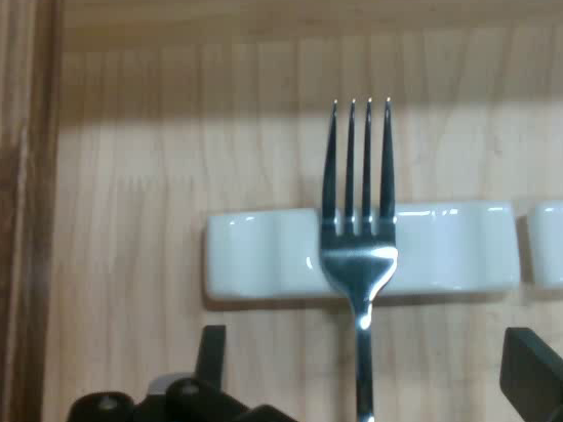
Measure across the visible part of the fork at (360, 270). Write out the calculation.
True size ≈ 2.6 cm
Endpoints: (323, 270), (395, 270)
Size in pixels = 395 − 323 = 72 px
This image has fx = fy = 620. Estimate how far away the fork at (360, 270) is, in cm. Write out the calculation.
Distance = focal length × true size / size in pixels = 620 × 2.6 / 72 = 22.4 cm
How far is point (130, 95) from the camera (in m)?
0.265
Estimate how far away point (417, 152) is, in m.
0.247
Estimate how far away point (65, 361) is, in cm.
24.0
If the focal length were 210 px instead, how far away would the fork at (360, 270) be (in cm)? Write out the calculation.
Distance = focal length × true size / size in pixels = 210 × 2.6 / 72 = 7.6 cm
